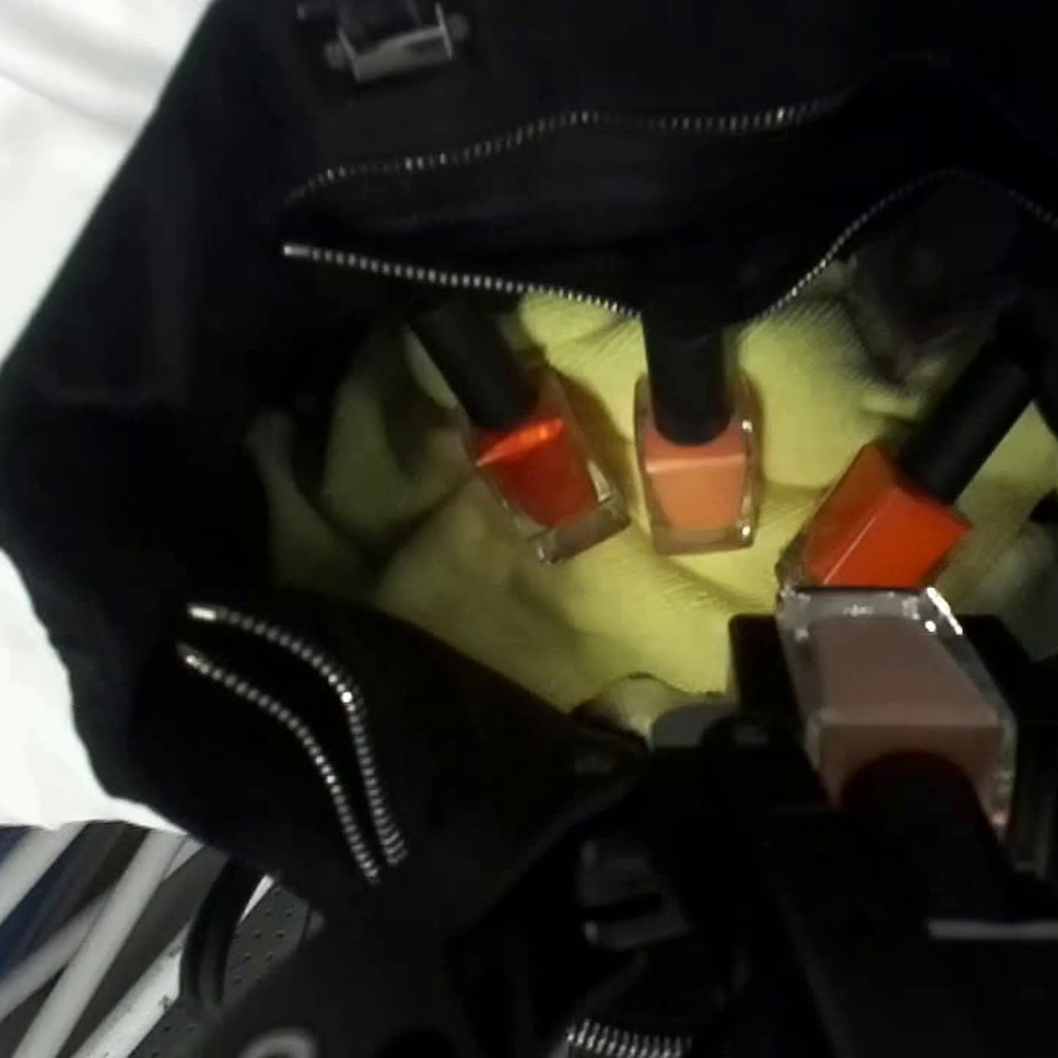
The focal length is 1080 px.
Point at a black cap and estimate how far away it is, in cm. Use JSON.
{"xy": [456, 332], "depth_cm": 23.2}
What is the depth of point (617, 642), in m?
0.292
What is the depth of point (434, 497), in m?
0.281
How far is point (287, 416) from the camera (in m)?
0.291
